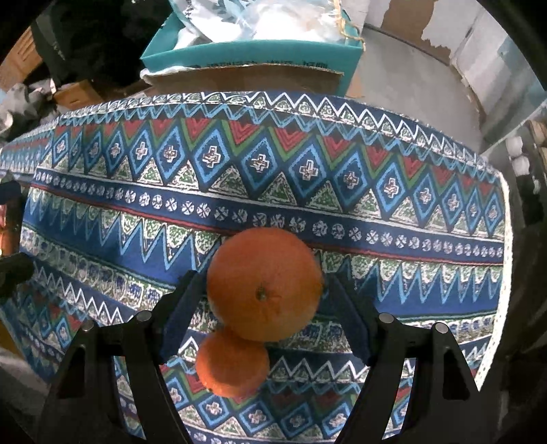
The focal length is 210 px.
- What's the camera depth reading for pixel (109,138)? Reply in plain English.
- 15.8 centimeters or so.
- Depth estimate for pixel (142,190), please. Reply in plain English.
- The depth is 15.8 centimeters.
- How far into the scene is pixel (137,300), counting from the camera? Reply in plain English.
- It's about 14.3 centimeters away.
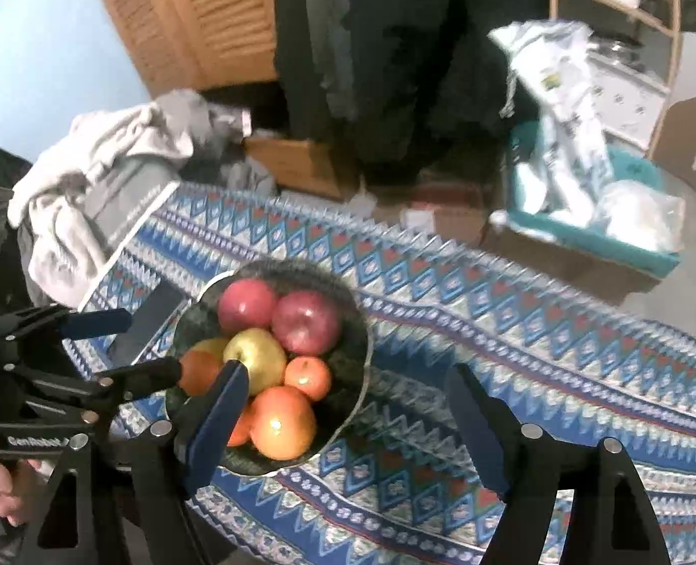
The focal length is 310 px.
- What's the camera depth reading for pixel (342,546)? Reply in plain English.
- 20.0 centimeters or so.
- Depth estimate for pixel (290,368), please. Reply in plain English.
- The depth is 29.1 centimeters.
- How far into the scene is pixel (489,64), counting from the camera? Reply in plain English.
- It's about 37.3 centimeters away.
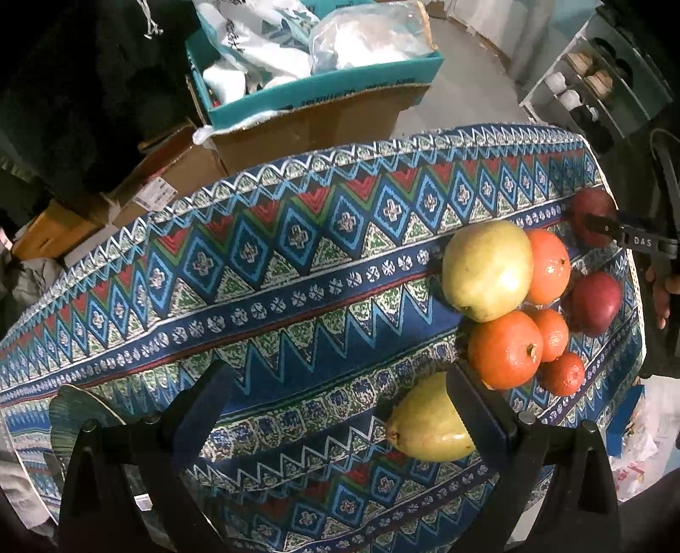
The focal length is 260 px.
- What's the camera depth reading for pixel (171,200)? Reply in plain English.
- 44.9 centimeters or so.
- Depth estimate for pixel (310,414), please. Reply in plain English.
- The depth is 16.5 centimeters.
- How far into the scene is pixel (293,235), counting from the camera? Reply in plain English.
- It's about 18.0 centimeters away.
